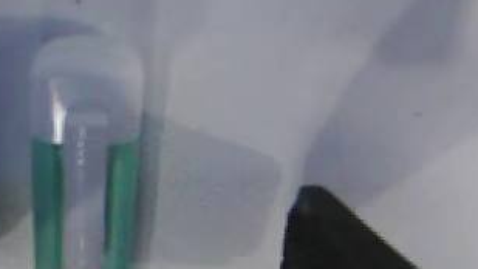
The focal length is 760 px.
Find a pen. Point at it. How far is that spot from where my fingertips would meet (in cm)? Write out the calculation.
Where the fingertips would meet: pixel (120, 213), depth ~ 12.1 cm
Pen: pixel (85, 74), depth ~ 10.1 cm
Ahead = object depth - fingertip depth = 10.1 - 12.1 = -2.0 cm
Right of the fingertips ~ -0.4 cm
Down from the fingertips ~ -2.3 cm
Total distance = sqrt(ahead**2 + right**2 + down**2) = sqrt((-2.0)**2 + (-0.4)**2 + (-2.3)**2) = 3.1 cm
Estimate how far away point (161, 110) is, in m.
0.115
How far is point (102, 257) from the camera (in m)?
0.113
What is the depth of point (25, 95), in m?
0.113
